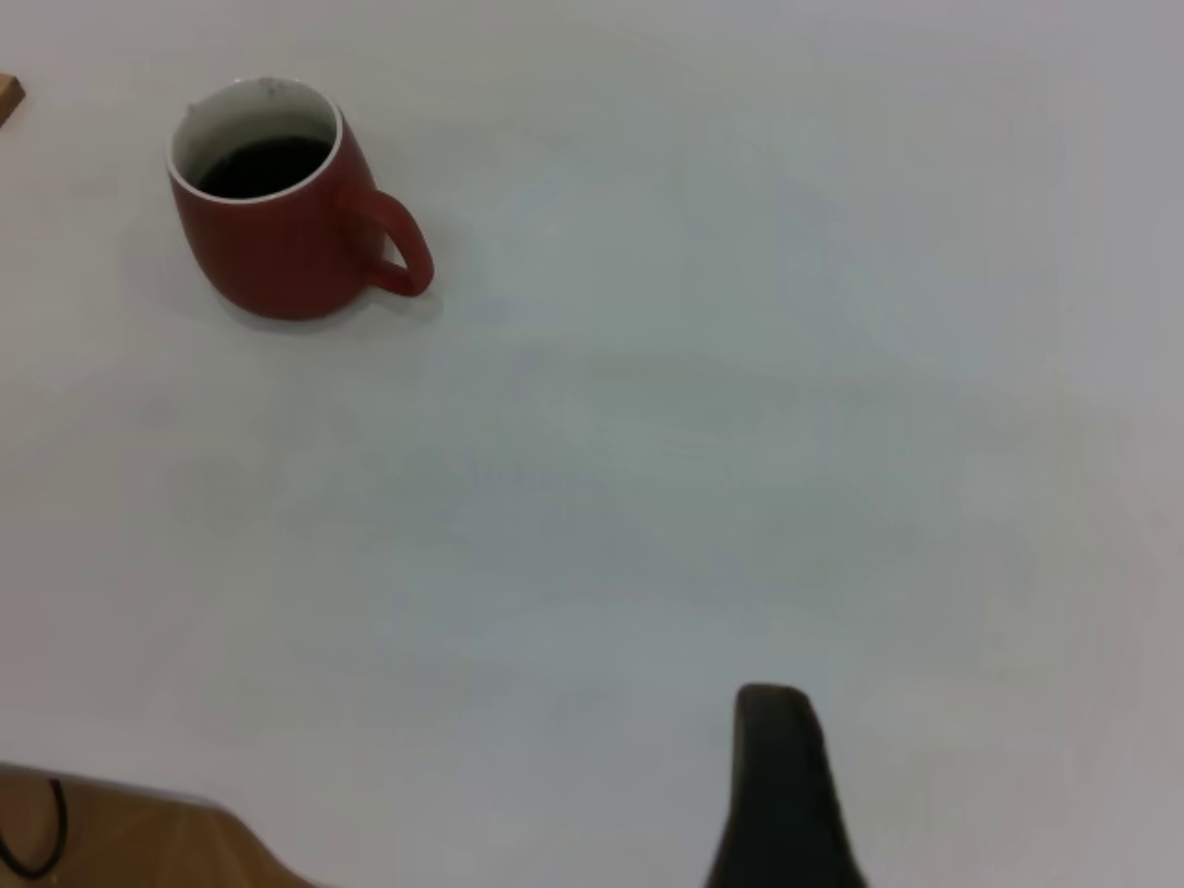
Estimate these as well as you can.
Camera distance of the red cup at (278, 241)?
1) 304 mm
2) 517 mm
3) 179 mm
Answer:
2) 517 mm
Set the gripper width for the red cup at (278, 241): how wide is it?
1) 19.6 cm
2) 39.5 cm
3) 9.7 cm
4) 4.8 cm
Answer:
3) 9.7 cm
